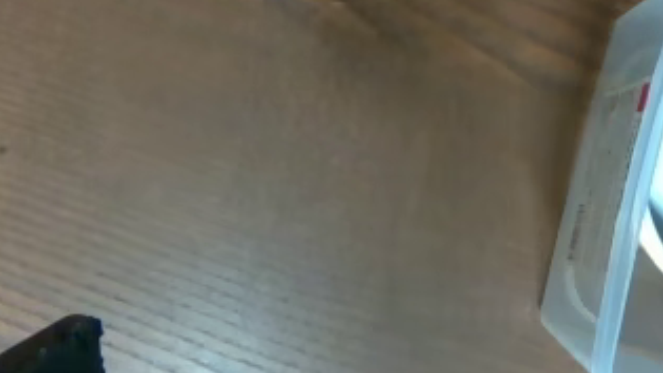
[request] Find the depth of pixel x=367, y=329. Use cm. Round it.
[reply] Around 33 cm.
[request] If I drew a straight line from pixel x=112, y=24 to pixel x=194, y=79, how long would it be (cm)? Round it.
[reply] My estimate is 5 cm.
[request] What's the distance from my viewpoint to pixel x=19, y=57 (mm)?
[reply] I'd say 324 mm.
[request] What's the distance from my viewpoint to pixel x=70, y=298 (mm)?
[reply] About 328 mm from the camera.
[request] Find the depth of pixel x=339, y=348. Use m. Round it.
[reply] It's 0.33 m away.
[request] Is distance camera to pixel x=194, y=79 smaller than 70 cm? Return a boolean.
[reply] true
